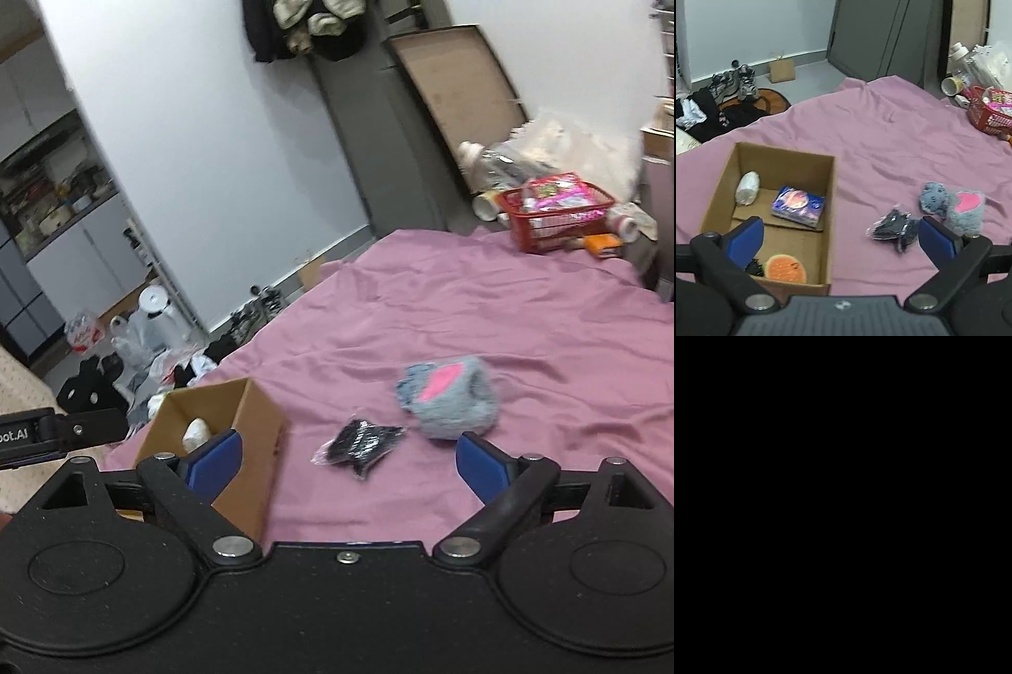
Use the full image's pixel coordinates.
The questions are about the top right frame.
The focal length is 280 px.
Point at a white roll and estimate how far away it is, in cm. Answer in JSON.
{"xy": [747, 188], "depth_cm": 38.6}
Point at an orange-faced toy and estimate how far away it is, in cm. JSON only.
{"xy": [784, 268], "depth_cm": 31.6}
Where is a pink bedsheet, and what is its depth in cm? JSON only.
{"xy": [901, 136], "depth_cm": 58.0}
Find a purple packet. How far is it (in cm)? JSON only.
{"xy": [798, 206], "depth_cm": 39.5}
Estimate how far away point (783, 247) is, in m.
0.372
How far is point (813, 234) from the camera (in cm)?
39.3
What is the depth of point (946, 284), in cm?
6.6
